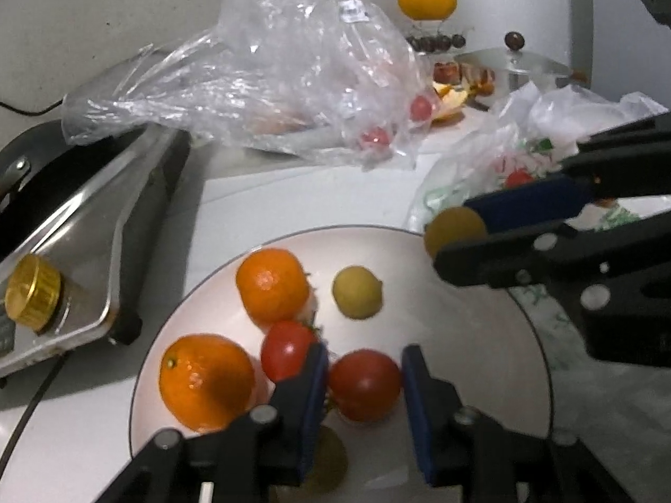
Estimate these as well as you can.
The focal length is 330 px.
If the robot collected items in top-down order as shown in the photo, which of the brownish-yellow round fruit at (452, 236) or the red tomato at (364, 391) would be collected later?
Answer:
the red tomato
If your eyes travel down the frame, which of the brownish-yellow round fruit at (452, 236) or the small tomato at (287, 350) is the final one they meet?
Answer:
the small tomato
